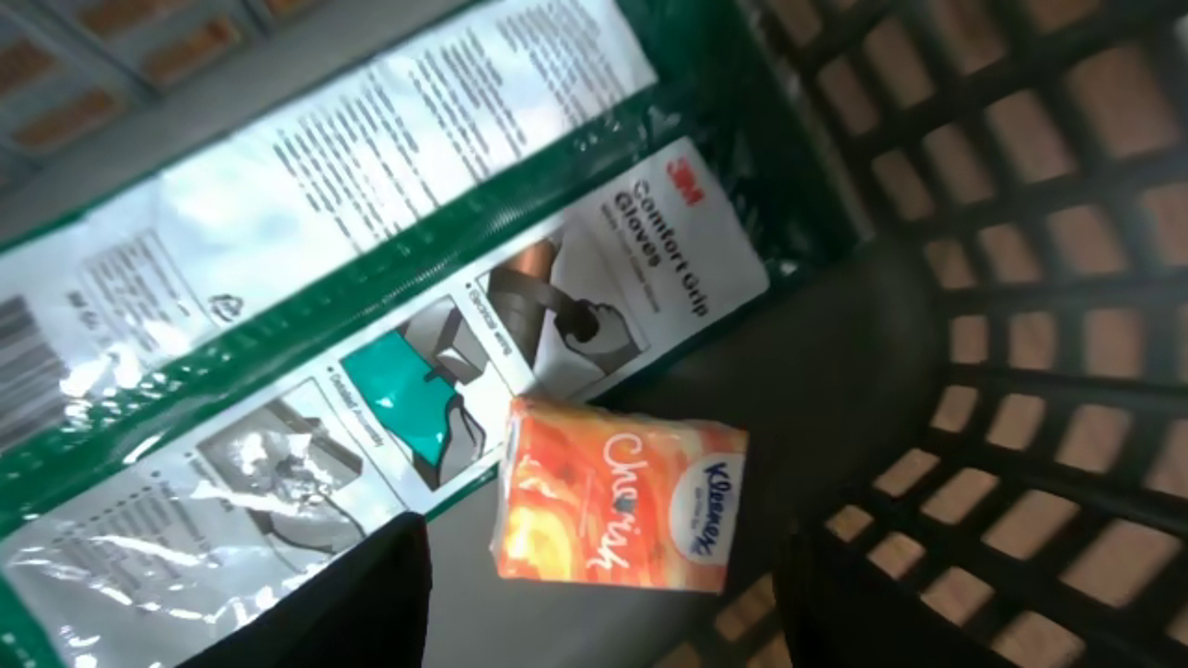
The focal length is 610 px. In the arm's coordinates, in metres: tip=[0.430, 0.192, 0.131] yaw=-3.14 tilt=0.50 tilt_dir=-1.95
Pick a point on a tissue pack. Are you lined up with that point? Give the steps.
Tissue pack: at (613, 487)
Spot straight below the gripper: (538, 452)
Error right in the image: about 0.022 m
Error up in the image: about -0.011 m
Image right, in the arm's axes = (cos(yaw), sin(yaw)) = (cos(-3.14), sin(-3.14)) = (-1.000, -0.002)
Image up, in the arm's axes = (-sin(yaw), cos(yaw)) = (0.002, -1.000)
Move = error right * image right + error up * image up = 0.022 * (-1.000, -0.002) + (-0.011) * (0.002, -1.000) = (-0.022, 0.011) m
New position = tip + move = (0.430, 0.192) + (-0.022, 0.011) = (0.408, 0.203) m
Length of the move = sqrt((-0.022)^2 + 0.011^2) = 0.025 m
Lined up (within 0.02 m)? 0.025 >= 0.02, so no
